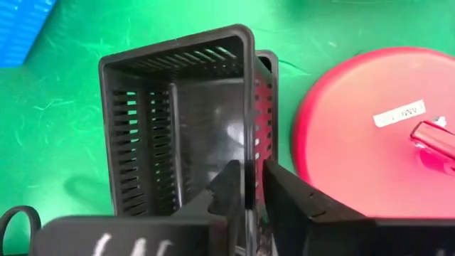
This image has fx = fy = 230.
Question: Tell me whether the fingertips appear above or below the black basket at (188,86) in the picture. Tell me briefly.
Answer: In the picture, the fingertips are below the black basket at (188,86).

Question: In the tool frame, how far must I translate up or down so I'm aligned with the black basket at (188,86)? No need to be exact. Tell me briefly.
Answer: Shift 0.02 meters up.

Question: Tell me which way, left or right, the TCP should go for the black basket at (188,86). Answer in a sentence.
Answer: In this image, the black basket at (188,86) sits on the gripper's left.

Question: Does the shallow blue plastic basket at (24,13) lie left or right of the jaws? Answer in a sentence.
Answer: For alignment with the shallow blue plastic basket at (24,13), the direction of travel is left.

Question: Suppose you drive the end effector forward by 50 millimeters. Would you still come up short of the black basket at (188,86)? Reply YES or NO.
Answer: YES

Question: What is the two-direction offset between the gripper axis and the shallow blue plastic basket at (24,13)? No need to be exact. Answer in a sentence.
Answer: The gripper should go 0.18 meters to the left and 0.08 meters up.

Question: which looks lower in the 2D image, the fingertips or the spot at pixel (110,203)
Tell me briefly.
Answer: The spot at pixel (110,203) is lower in the 2D image.

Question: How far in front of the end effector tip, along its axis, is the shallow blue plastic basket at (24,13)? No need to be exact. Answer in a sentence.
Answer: Moving straight along its axis, the tool tip reaches the level of the shallow blue plastic basket at (24,13) after 0.11 meters.

